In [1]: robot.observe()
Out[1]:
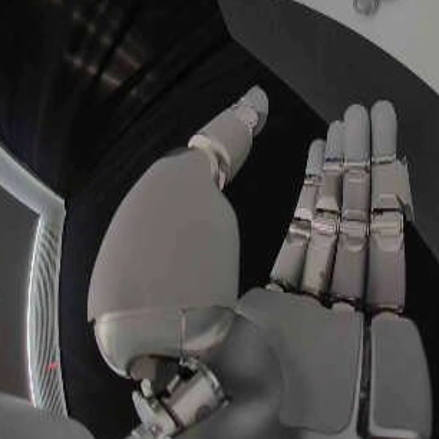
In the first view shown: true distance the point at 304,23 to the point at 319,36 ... 3 cm
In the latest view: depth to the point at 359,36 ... 13 cm
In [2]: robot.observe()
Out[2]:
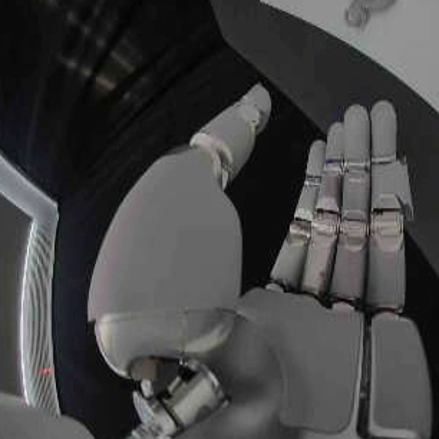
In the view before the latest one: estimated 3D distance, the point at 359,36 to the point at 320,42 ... 8 cm
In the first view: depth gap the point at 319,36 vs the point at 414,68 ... 10 cm
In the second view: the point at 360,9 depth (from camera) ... 9 cm
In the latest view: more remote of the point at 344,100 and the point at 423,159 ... The point at 344,100
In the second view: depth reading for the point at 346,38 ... 14 cm
